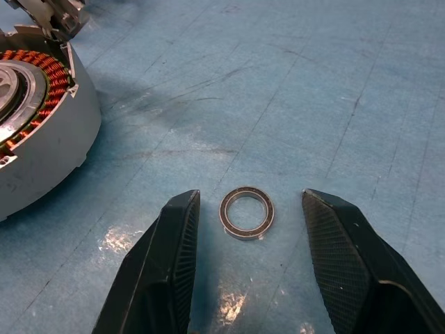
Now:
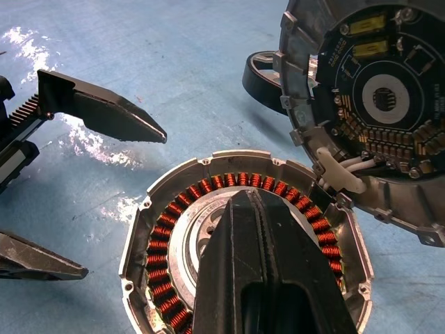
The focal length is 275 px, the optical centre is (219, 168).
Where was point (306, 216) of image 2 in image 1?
[40, 67]
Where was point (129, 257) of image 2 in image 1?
out of view
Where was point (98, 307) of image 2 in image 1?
out of view
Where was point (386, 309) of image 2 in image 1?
[149, 124]
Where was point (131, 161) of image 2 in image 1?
out of view
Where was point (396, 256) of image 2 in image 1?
[160, 85]
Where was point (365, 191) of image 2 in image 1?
[51, 9]
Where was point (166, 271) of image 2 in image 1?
out of view
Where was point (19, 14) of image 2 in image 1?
out of view
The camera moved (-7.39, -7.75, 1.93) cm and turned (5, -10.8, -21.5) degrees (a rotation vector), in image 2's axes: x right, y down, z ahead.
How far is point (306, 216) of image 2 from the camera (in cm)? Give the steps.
In image 1: (40, 67)
Lens distortion: small
Corrected for the turn = (40, 67) rotated by (-5, 10.8, 21.5) degrees = (148, 58)
Parallax in x = 148 - 306 = -158 px
Pixels from centre = 148 - 219 = -71 px
Depth = (focal length · move right - pixels from centre · move ahead) / parallax = (275 · (-7.39) - (-71) · 1.93) / (-158) = (-2032.25 - (-137.03)) / (-158) = -1895.22 / (-158) = 12.0 cm
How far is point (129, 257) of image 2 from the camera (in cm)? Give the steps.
In image 1: out of view, so can't triangulate
Estimated depth ≈ 10.4 cm
